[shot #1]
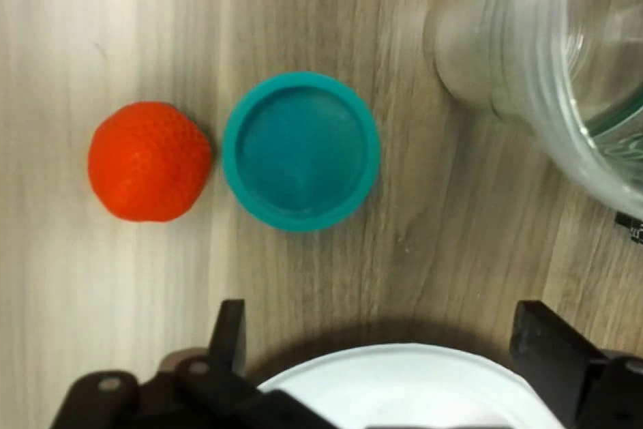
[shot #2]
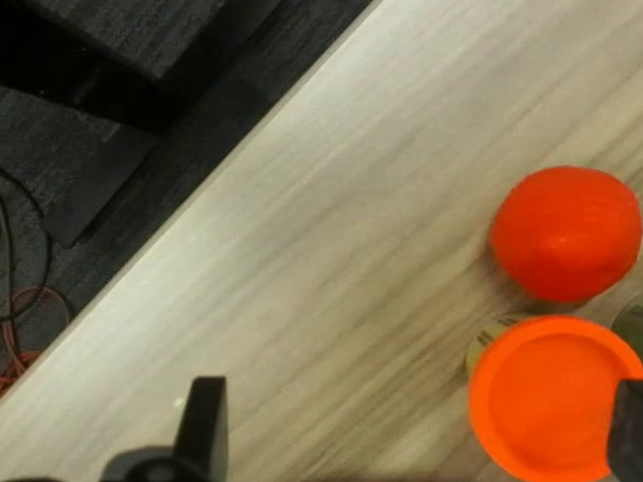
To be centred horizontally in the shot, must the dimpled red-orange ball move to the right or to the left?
left

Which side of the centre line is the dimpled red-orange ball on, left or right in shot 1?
left

